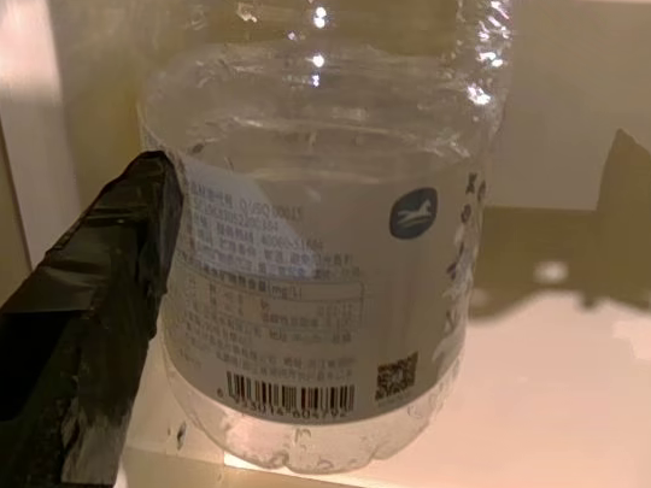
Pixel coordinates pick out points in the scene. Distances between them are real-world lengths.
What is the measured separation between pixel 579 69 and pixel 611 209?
0.130 feet

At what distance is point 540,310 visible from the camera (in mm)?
216

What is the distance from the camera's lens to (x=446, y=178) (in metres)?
0.138

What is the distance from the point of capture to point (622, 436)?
238 millimetres

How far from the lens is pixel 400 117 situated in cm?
13.7

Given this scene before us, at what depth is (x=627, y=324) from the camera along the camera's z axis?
211 mm

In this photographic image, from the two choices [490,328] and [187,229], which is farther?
[490,328]

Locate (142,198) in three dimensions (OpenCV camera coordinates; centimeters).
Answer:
(-2.7, -0.7, 11.9)

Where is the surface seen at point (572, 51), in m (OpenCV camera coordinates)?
(0.056, -0.044, 0.170)

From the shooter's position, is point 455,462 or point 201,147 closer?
point 201,147

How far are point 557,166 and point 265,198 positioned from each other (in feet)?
0.296

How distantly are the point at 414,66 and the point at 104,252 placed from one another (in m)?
0.070

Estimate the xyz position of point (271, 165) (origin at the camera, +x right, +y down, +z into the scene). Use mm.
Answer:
(-9, -13, 129)

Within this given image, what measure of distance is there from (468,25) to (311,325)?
67mm

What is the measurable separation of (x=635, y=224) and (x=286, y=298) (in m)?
0.101

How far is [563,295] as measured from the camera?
21.1 cm

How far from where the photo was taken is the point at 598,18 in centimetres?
16.4

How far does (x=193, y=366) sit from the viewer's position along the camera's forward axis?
6.32 inches

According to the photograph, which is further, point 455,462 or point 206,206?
point 455,462

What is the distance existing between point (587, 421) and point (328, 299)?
0.437ft

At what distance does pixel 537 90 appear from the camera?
177mm
